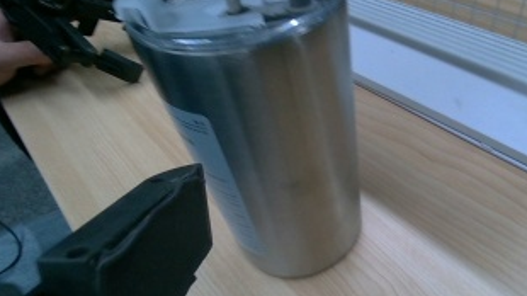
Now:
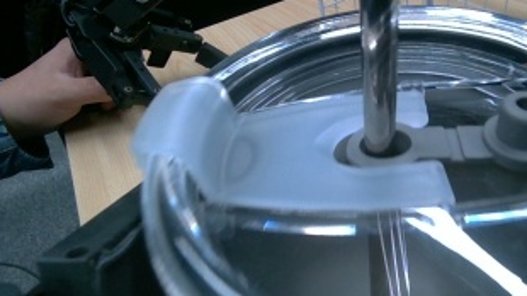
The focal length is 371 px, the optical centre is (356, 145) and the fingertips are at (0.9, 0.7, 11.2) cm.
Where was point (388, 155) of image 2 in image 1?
[240, 13]
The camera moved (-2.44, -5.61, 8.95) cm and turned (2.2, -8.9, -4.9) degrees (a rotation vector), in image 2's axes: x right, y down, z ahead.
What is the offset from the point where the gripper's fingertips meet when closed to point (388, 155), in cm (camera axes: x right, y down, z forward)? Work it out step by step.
In image 1: (240, 13)
Lens distortion: small
With the camera's turn undone = (240, 13) rotated by (-2.2, 8.9, 4.9) degrees = (312, 26)
Shift in y = 26 - 155 = -129 px
Pixels from centre = 26 - 145 = -119 px
Depth = (focal length · move down - pixels from centre · move ahead) / shift = (371 · (-5.61) - (-119) · 8.95) / (-129) = (-2081.31 - (-1065.05)) / (-129) = -1016.26 / (-129) = 7.9 cm
Right of the camera = (x - centre x) · depth / focal length = (388 - 356) · 7.9 / 371 = 0.7 cm
Down from the camera = (y - centre y) · depth / focal length = (155 - 145) · 7.9 / 371 = 0.2 cm
From the fingertips = (right, down, depth) - fingertips = (0.7, 0.2, 7.9) - (0.9, 0.7, 11.2) = (-0.2, -0.5, -3.3) cm
Is that point where the fingertips would close? maybe
